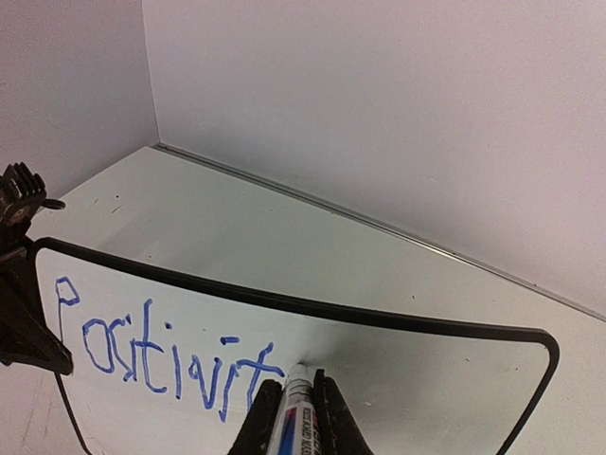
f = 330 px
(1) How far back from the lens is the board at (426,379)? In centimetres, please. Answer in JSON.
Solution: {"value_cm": 13.1}
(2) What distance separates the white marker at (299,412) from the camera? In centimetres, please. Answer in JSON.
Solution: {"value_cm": 7.1}
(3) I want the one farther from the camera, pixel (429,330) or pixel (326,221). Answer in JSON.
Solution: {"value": "pixel (326,221)"}
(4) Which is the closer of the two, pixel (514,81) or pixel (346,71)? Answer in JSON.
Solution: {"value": "pixel (514,81)"}
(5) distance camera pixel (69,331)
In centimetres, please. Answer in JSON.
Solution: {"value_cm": 16.6}
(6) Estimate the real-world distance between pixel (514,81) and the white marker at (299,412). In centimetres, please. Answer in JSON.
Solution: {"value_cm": 40.1}
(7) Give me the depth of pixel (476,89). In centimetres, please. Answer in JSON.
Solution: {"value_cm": 32.8}
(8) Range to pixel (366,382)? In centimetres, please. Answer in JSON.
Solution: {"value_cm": 13.5}
